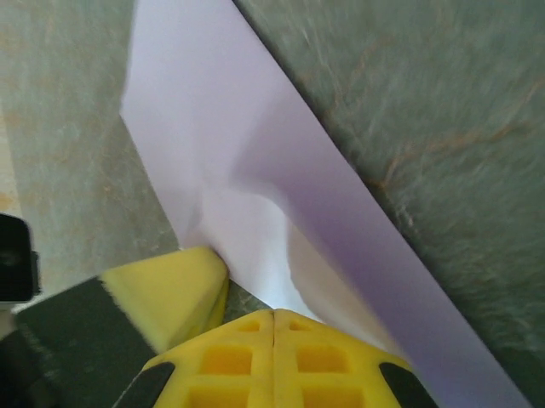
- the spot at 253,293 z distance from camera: 123 millimetres
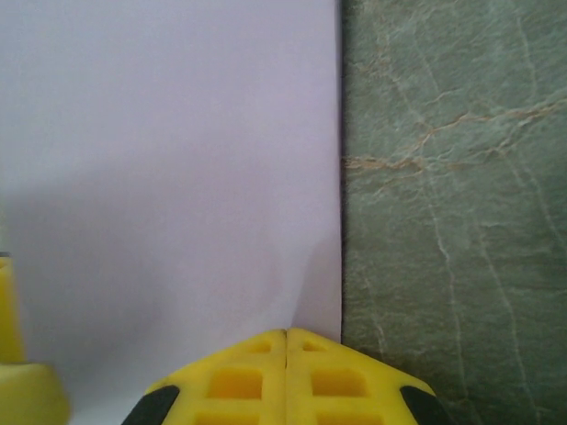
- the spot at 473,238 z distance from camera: 69 millimetres
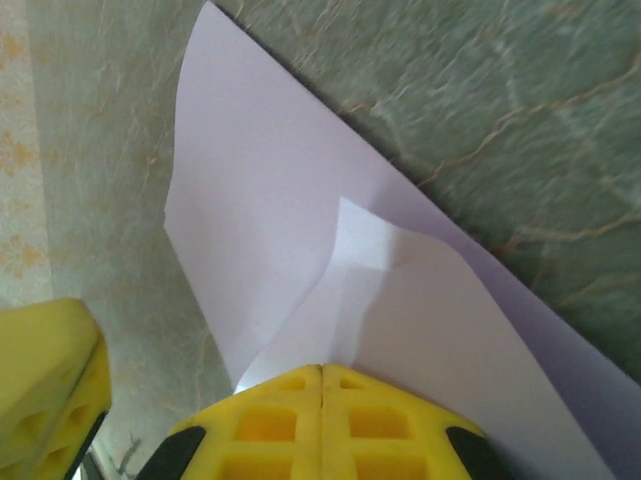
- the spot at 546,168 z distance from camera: 60 millimetres
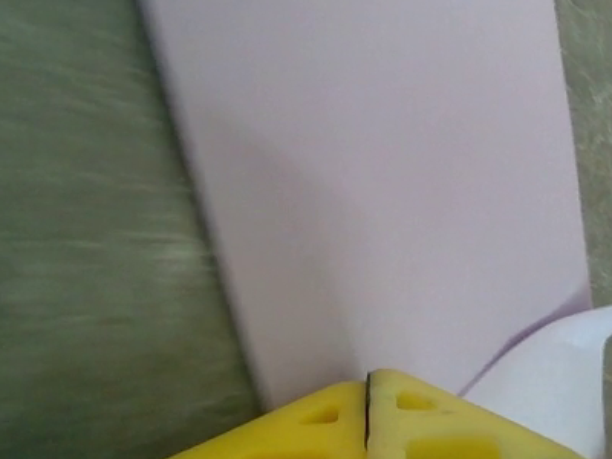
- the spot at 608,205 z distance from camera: 163 millimetres
